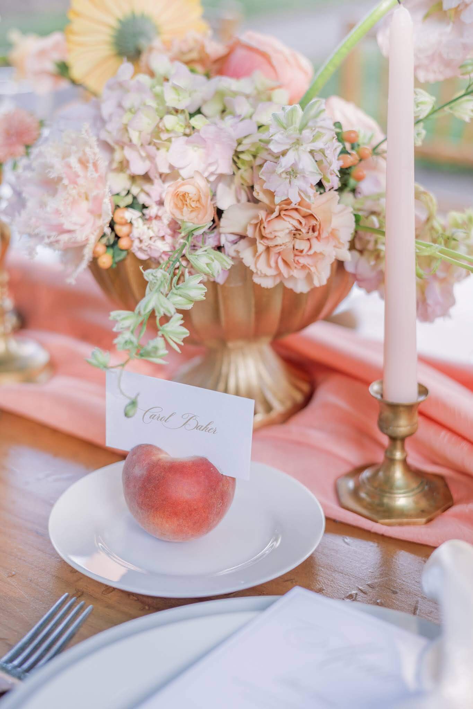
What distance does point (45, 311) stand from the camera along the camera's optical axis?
1048 mm

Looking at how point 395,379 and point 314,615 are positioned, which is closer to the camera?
point 314,615

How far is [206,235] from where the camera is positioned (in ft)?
1.93

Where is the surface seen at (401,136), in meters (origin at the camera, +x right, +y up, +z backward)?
(0.12, 0.16, -0.52)

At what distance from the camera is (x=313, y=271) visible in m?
0.56

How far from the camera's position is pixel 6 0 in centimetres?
733

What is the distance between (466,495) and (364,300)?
47 centimetres

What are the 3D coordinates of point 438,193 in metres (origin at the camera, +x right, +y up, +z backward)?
(0.56, 0.45, -1.94)

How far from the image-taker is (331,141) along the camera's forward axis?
1.68ft

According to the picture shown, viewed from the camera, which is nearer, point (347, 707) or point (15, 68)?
point (347, 707)

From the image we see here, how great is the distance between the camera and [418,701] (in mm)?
308

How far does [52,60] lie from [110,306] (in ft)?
1.09

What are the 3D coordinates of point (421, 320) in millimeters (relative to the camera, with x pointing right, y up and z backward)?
(172, 31, -647)

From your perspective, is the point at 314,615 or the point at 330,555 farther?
the point at 330,555

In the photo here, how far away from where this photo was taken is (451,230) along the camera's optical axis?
0.62 m

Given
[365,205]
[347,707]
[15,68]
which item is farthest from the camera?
[15,68]

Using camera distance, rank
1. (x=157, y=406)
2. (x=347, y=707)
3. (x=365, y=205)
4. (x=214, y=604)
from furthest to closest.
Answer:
(x=365, y=205)
(x=157, y=406)
(x=214, y=604)
(x=347, y=707)

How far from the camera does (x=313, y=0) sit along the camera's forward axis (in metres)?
7.87

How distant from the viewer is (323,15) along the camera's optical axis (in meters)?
7.57

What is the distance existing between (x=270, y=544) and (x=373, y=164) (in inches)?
13.7

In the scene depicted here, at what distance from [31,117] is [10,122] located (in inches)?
1.0

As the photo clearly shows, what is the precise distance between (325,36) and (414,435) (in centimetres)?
688

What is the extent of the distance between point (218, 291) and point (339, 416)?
0.66 ft
